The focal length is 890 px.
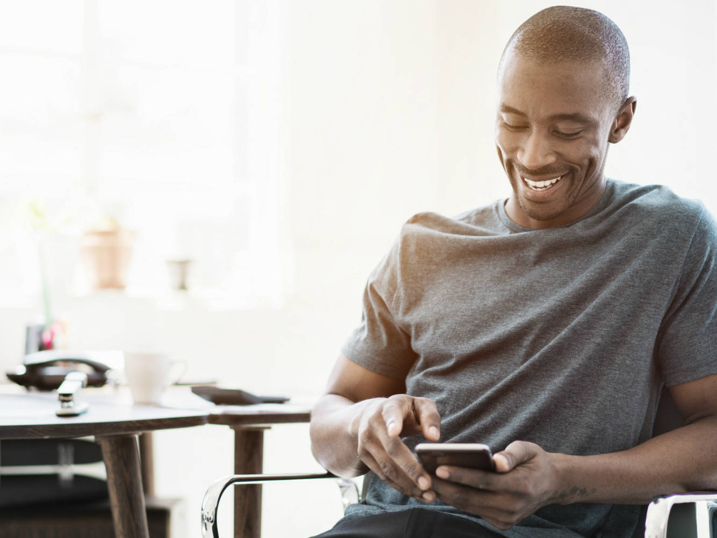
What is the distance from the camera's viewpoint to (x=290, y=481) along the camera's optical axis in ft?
4.68

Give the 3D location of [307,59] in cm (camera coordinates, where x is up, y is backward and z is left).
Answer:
(79, -337, 19)

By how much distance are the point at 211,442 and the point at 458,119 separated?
1543 mm

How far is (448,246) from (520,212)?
140mm

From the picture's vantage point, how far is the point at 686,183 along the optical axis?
8.69 ft

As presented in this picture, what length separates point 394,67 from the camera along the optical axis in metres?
3.52

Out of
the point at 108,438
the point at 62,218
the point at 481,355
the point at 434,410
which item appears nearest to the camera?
the point at 434,410

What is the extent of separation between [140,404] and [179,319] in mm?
1405

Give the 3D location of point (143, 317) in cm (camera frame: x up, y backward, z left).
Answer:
(-17, -309, 75)

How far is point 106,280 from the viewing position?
3.12m

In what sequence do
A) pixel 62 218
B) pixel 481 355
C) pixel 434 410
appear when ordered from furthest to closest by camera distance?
1. pixel 62 218
2. pixel 481 355
3. pixel 434 410

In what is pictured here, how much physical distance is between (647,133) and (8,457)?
2169mm

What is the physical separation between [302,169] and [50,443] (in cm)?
134

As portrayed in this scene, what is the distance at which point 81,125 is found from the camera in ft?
10.8

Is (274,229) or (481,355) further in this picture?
(274,229)

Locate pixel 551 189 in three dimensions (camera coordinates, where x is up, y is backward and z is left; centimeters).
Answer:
(13, -142, -31)

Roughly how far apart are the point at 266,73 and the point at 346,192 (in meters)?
0.56

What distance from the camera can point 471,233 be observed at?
1.54 metres

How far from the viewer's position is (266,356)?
10.7 ft

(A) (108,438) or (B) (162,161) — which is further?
(B) (162,161)

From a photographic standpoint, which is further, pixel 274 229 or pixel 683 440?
pixel 274 229

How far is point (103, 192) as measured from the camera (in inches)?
130

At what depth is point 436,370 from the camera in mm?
1447
